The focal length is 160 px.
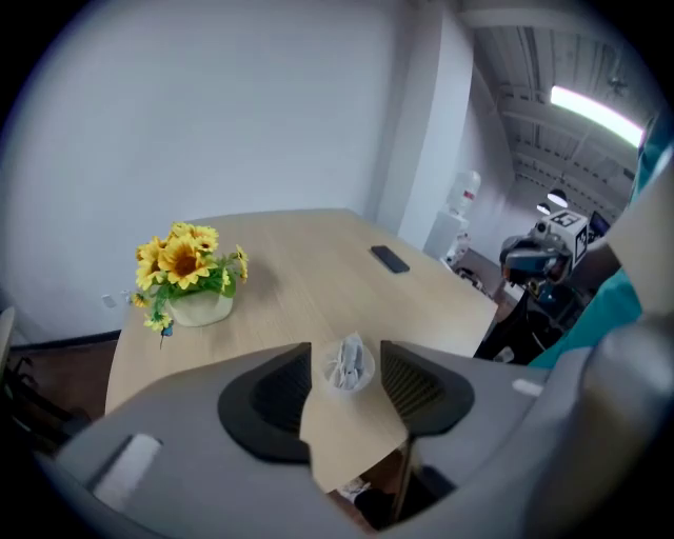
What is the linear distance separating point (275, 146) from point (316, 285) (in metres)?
0.72

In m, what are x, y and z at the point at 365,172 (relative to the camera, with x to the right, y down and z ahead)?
(0.190, -0.634, 0.952)

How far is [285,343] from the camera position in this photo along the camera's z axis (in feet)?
0.84

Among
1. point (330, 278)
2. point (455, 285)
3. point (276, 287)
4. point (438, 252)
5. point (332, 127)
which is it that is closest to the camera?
point (276, 287)

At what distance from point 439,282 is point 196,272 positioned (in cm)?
62.8

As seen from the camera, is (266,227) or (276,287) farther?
(266,227)

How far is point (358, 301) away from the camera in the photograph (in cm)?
36.6

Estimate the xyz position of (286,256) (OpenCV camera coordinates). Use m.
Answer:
(-0.151, -0.036, 0.468)

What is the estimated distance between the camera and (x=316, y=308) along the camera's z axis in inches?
13.00

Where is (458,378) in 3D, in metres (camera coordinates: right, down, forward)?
(0.045, 0.041, 0.043)

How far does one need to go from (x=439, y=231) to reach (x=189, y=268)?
1844mm

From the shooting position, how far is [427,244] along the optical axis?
161.6cm

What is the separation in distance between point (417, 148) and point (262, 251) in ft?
3.51

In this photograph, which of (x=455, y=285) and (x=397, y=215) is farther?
(x=397, y=215)

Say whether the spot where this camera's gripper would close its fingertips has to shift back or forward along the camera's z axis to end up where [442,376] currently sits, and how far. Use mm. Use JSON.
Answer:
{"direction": "back", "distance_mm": 63}

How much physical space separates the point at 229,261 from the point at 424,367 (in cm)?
28.5

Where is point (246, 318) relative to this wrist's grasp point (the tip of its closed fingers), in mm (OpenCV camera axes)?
(-183, 45, 169)

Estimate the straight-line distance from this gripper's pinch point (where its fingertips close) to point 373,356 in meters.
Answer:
0.19

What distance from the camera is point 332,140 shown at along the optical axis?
74.0 centimetres

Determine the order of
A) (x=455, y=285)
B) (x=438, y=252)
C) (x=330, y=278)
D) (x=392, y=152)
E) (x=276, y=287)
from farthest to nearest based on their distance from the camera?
(x=438, y=252), (x=392, y=152), (x=455, y=285), (x=330, y=278), (x=276, y=287)

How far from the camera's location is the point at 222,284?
0.714 feet

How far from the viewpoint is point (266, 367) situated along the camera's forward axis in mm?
62

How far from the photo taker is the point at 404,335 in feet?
1.00

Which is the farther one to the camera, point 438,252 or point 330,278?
point 438,252

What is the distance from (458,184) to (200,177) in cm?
195.2

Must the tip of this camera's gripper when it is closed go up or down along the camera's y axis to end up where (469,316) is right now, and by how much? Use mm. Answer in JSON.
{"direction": "down", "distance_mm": 86}

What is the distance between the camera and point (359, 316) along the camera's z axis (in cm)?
33.1
